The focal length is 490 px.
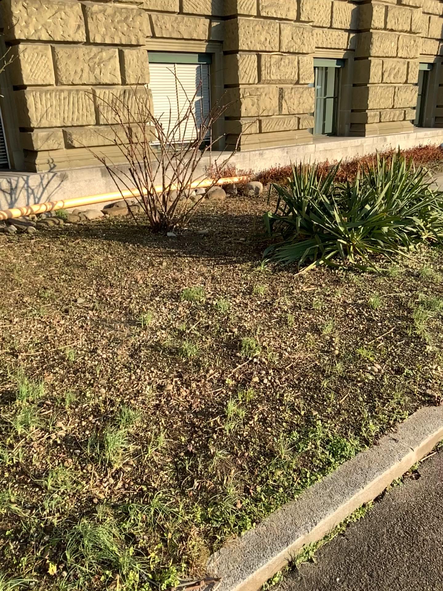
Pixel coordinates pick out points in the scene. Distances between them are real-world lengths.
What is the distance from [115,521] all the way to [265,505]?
1.82ft

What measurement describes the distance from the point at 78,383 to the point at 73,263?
203 centimetres

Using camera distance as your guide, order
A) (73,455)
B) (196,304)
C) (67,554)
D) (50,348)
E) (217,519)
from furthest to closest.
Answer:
1. (196,304)
2. (50,348)
3. (73,455)
4. (217,519)
5. (67,554)

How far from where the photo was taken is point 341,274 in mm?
4121

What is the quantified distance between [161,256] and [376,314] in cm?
210

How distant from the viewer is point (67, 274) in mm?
4129

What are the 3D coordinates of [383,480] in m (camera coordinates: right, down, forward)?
(0.68, 0.79, 2.04)

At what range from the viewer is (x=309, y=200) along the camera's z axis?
4789 mm

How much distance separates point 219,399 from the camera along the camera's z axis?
2506mm

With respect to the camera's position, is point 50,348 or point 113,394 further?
point 50,348

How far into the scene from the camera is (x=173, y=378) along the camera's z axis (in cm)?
269

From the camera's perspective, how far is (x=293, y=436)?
7.29ft

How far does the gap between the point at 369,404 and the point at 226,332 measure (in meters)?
1.07

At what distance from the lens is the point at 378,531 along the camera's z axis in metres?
1.86

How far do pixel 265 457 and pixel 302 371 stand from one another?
2.49 feet

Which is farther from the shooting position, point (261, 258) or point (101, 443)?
point (261, 258)

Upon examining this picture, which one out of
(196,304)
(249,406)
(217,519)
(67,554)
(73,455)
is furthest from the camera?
(196,304)

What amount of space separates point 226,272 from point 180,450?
2267 mm

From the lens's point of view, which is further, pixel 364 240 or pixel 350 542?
pixel 364 240

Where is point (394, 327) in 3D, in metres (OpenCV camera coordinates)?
(1.14, 0.25, 3.21)

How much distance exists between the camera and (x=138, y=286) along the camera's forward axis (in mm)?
3932

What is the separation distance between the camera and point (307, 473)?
6.63 ft

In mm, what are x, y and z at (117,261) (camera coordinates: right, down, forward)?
(-944, -258, 4504)
